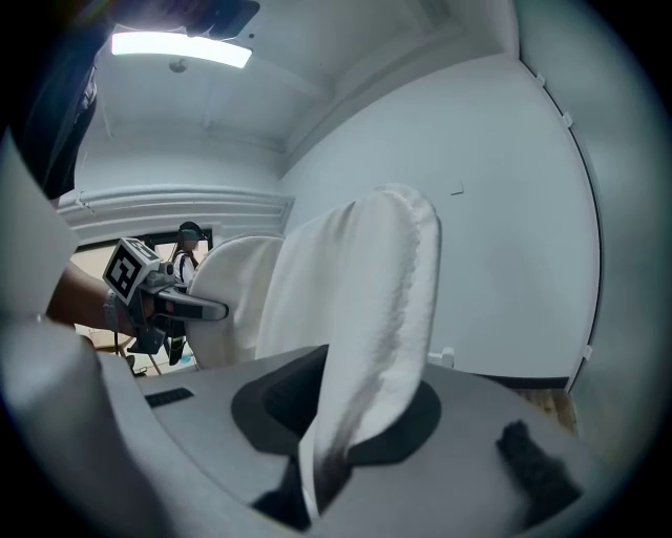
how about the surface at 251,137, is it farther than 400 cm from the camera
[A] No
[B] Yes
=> A
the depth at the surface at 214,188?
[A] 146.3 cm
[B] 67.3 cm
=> A
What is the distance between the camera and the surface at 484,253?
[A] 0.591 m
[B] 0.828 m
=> B
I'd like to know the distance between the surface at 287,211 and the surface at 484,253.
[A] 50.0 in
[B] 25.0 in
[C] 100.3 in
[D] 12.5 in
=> C
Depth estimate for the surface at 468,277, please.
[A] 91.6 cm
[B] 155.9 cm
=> A
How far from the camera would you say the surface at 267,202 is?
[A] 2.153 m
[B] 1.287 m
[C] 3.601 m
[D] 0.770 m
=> A
